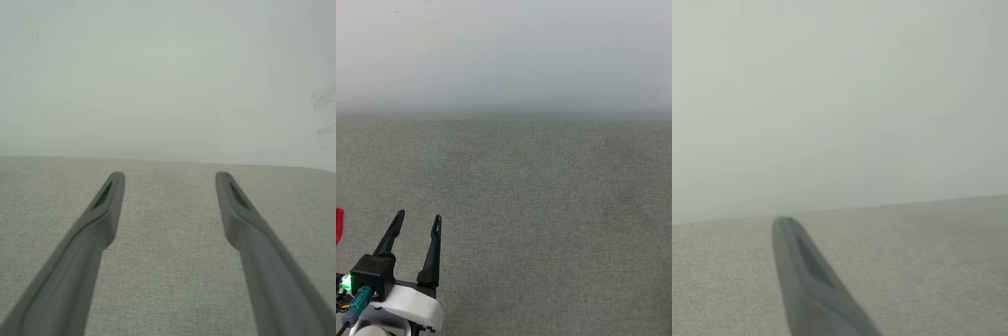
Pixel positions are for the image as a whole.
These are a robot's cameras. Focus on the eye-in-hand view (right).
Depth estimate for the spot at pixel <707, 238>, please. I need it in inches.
about 17.3in
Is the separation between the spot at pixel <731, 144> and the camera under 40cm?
nope
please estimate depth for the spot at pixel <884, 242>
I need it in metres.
about 0.467m
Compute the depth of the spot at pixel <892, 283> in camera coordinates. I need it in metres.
about 0.388m
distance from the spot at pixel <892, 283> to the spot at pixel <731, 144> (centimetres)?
about 36.1cm
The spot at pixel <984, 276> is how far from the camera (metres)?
about 0.421m
